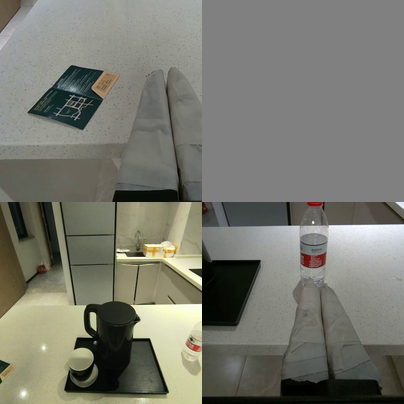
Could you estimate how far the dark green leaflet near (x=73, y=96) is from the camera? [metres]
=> 0.425 metres
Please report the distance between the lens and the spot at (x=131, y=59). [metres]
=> 0.480 metres
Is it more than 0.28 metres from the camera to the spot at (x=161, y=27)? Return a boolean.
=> True
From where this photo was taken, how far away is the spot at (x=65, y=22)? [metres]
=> 0.621 metres
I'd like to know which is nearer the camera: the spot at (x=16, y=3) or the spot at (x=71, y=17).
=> The spot at (x=71, y=17)
